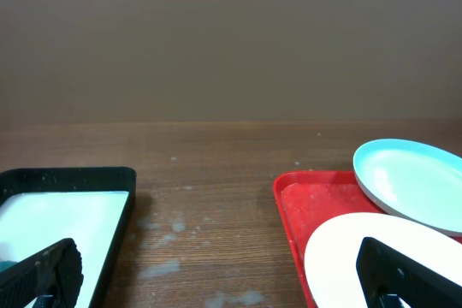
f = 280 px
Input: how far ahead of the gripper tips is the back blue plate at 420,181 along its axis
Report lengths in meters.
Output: ~0.279 m
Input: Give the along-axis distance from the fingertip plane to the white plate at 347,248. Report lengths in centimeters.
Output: ~15.7 cm
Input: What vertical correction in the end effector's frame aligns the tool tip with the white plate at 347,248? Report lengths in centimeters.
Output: 15.4 cm down
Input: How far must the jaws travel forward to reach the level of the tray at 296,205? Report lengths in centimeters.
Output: ~23.2 cm
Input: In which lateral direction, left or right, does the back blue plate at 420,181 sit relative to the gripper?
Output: right
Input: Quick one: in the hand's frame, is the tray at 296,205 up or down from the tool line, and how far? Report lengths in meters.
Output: 0.151 m down
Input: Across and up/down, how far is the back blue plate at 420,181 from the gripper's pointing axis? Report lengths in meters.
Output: 0.298 m right; 0.143 m down
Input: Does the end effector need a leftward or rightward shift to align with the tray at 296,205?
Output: right
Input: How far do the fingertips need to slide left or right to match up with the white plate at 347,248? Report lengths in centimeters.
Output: 14.1 cm right
